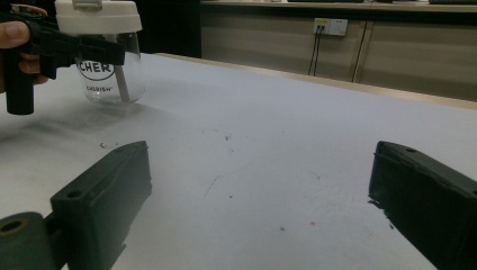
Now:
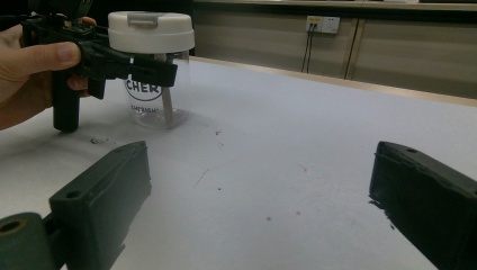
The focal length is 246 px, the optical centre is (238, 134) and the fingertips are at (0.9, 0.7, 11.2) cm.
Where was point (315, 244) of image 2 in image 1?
[331, 257]
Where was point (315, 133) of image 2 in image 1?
[326, 139]
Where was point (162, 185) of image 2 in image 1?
[171, 191]
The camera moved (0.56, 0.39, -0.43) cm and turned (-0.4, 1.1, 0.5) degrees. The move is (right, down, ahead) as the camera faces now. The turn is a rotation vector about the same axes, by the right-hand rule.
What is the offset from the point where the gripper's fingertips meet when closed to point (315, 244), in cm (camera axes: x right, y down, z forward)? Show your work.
Same point in image 1: (331, 257)
Lens distortion: small
Corrected for the turn = (331, 257) rotated by (0.4, -1.1, -0.5) degrees = (326, 253)
Shift in x = 326 - 315 = 11 px
Pixels from centre = 326 - 238 = 88 px
Depth = (focal length × move right - pixels from centre × move ahead) / shift = (246 × 0.56 - 88 × (-0.43)) / 11 = (137.76 - (-37.84)) / 11 = 175.6 / 11 = 16.0 cm
Right of the camera = (x - centre x) × depth / focal length = (315 - 238) × 16.0 / 246 = 5.0 cm
Down from the camera = (y - centre y) × depth / focal length = (244 - 134) × 16.0 / 246 = 7.2 cm
From the fingertips = (right, down, depth) - fingertips = (5.0, 7.2, 16.0) - (0.9, 0.7, 11.2) = (4.1, 6.5, 4.8) cm
Would closing now pinch that exact spot? no
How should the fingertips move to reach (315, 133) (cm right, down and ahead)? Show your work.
Same point in image 1: (326, 139)
Lens distortion: small
Corrected for the turn = (326, 139) rotated by (0.4, -1.1, -0.5) degrees = (321, 137)
Shift in x = 321 - 315 = 6 px, too small to triangulate
Depth ≈ 26.7 cm
Right of the camera = (x - centre x) × depth / focal length = (315 - 238) × 26.7 / 246 = 8.4 cm
Down from the camera = (y - centre y) × depth / focal length = (133 - 134) × 26.7 / 246 = -0.1 cm
From the fingertips = (right, down, depth) - fingertips = (8.4, -0.1, 26.7) - (0.9, 0.7, 11.2) = (7.5, -0.8, 15.5) cm
Would closing now pinch that exact spot? no
